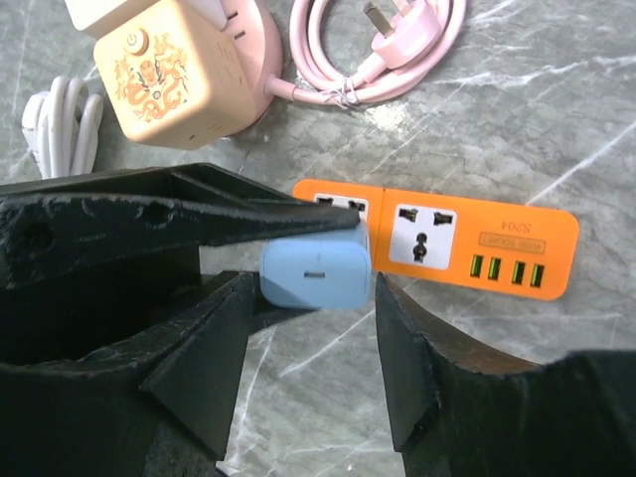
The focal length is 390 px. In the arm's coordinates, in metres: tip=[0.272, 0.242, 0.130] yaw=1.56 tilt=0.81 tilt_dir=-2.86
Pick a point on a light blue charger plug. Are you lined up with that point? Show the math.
Light blue charger plug: pixel (314, 270)
Going straight down, the gripper lands at: (370, 245)
Error right in the picture ≈ 0.002 m
Error up in the picture ≈ 0.006 m, after correcting for the viewing angle (in raw pixels, the point is below the landing spot)
Picture right, in the arm's axes = (cos(yaw), sin(yaw)) = (cos(1.56), sin(1.56)) = (0.011, 1.000)
Picture up, in the arm's axes = (-sin(yaw), cos(yaw)) = (-1.000, 0.011)
Move = error right × picture right + error up × picture up = 0.002 × (0.011, 1.000) + 0.006 × (-1.000, 0.011) = (-0.006, 0.002) m
Target = tip + move = (0.272, 0.242) + (-0.006, 0.002) = (0.266, 0.244) m
Length of the move = √((-0.006)² + 0.002²) = 0.006 m
Lined up (within 0.02 m)? 0.006 < 0.02, so yes
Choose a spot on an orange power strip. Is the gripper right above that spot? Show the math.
Orange power strip: pixel (513, 248)
Going straight down, the gripper lands at: (370, 245)
Error right in the picture ≈ 0.084 m
Error up in the picture ≈ 0.006 m
Picture right, in the arm's axes = (cos(yaw), sin(yaw)) = (cos(1.56), sin(1.56)) = (0.011, 1.000)
Picture up, in the arm's axes = (-sin(yaw), cos(yaw)) = (-1.000, 0.011)
Move = error right × picture right + error up × picture up = 0.084 × (0.011, 1.000) + 0.006 × (-1.000, 0.011) = (-0.005, 0.084) m
Target = tip + move = (0.272, 0.242) + (-0.005, 0.084) = (0.267, 0.326) m
Length of the move = √((-0.005)² + 0.084²) = 0.084 m
Lined up (within 0.02 m)? 0.084 ≥ 0.02, so no
